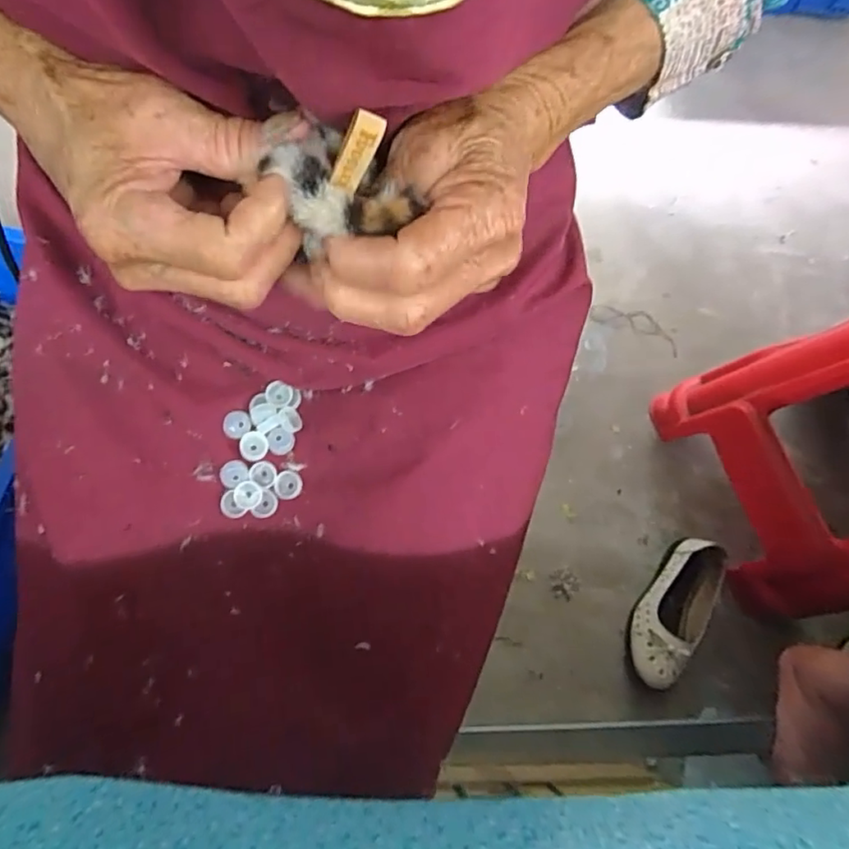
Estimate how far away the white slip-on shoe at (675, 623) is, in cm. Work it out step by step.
Opposite edges: (715, 542), (639, 679)
Actual size parallel to the image plane ≈ 24.3 cm
Size in the image = √((715 − 639)² + (679 − 542)²) = 157 px
Focal length ≈ 560 px
Distance = focal length × actual size ÷ size in the image = 560 × 24.3 ÷ 157 = 86.7 cm
